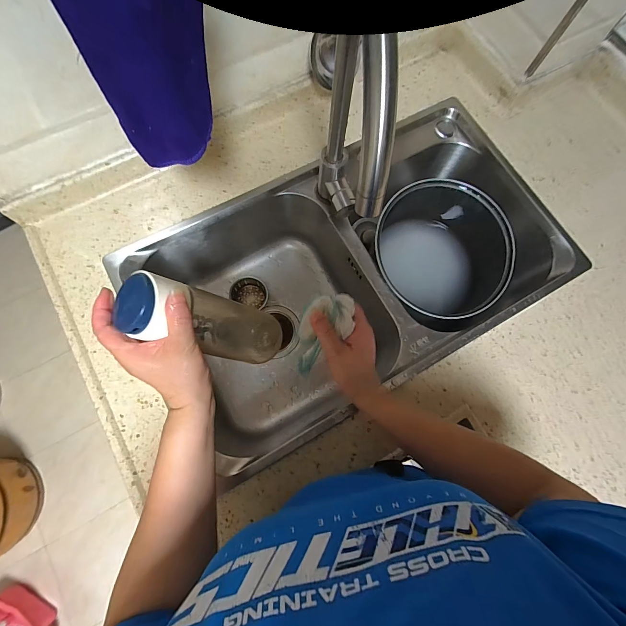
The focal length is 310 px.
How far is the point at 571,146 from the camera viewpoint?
564 mm

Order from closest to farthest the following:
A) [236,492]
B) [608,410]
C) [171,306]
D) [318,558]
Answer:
[318,558]
[171,306]
[236,492]
[608,410]

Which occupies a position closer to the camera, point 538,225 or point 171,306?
point 171,306

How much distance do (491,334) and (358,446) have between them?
26.4cm

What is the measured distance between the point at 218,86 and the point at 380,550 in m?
0.60

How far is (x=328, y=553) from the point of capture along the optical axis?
0.20 meters

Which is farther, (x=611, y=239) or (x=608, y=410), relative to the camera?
(x=611, y=239)

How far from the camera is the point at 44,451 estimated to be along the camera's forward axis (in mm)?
1161

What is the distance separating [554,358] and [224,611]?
0.52m

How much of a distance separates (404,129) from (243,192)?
1.090 ft

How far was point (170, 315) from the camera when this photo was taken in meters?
0.28

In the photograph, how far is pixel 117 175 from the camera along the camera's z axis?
1.650 ft

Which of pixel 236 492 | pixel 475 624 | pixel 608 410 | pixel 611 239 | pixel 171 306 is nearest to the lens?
pixel 475 624

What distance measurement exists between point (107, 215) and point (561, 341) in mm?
750

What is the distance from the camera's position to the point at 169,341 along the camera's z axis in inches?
11.30

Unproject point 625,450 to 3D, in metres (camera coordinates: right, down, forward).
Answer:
(0.453, 0.199, 0.453)

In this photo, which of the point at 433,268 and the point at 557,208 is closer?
the point at 557,208

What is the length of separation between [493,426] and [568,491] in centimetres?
17.0

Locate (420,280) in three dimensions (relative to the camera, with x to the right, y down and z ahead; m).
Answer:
(0.238, -0.073, 0.694)

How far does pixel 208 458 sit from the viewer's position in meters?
0.31

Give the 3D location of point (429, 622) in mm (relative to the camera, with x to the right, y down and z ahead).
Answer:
(57, 152, 154)

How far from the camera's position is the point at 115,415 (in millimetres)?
433

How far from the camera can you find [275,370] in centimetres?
62.1
